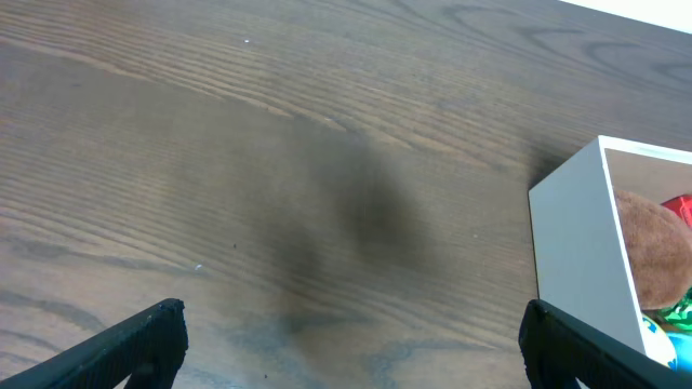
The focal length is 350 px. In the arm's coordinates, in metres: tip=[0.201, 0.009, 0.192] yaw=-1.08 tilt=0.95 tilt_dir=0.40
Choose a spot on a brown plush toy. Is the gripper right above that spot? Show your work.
Brown plush toy: pixel (656, 233)
Going straight down, the gripper lands at: (312, 358)
Gap right in the image ≈ 0.256 m
Gap up in the image ≈ 0.086 m
Image right, in the arm's axes = (cos(yaw), sin(yaw)) = (cos(-1.08), sin(-1.08)) = (0.471, -0.882)
Image up, in the arm's axes = (-sin(yaw), cos(yaw)) = (0.882, 0.471)
Move = gap right * image right + gap up * image up = 0.256 * (0.471, -0.882) + 0.086 * (0.882, 0.471) = (0.196, -0.185) m
New position = tip + move = (0.201, 0.009) + (0.196, -0.185) = (0.397, -0.176) m
Length of the move = sqrt(0.196^2 + (-0.185)^2) = 0.270 m
Lined up (within 0.02 m)? 0.270 >= 0.02, so no
